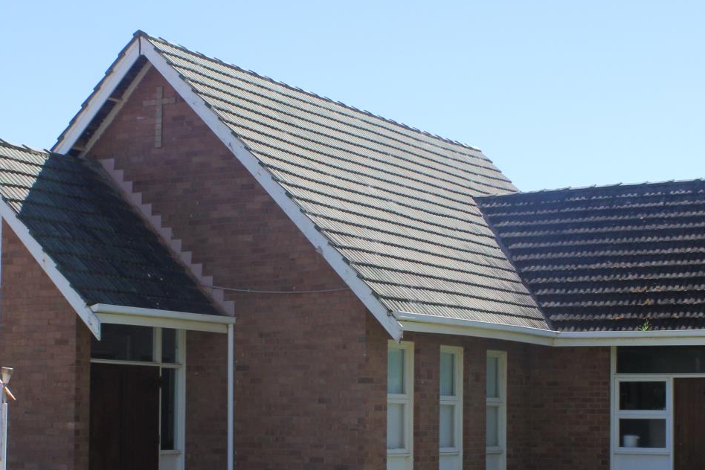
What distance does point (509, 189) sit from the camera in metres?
26.7

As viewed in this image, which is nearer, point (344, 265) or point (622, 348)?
point (344, 265)

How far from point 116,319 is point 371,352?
324 cm

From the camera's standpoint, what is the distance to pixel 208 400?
1795 centimetres

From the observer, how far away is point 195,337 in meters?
18.2

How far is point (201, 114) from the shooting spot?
61.2 feet

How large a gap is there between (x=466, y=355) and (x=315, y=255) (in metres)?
3.01

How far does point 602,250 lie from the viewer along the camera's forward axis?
21881 mm

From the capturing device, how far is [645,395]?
20.1 m

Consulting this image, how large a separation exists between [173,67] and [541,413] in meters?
7.63

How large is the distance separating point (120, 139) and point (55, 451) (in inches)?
210

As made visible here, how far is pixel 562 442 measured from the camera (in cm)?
2032

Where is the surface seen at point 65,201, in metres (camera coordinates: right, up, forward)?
(-3.84, 0.45, 17.79)

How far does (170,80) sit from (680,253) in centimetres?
834

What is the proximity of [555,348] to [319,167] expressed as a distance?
4.68m

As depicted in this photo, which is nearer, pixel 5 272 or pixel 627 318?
pixel 5 272

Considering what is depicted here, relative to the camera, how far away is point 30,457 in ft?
53.5

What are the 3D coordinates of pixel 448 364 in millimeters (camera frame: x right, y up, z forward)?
(1364, -1838, 18928)

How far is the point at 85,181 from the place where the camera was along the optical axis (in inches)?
743

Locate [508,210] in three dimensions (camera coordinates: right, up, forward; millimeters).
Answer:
(2744, 431, 23821)
